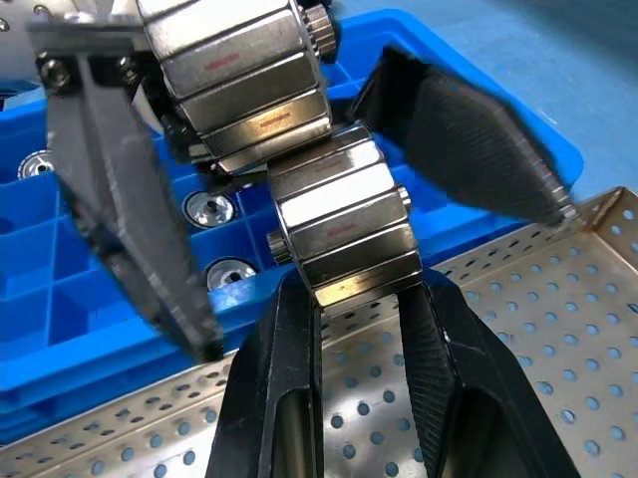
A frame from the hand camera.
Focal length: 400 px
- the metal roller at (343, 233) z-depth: 7.5 centimetres.
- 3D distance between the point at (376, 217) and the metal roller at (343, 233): 0.7 centimetres.
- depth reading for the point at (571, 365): 19.6 centimetres.
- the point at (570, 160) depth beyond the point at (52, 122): 12.5 centimetres.
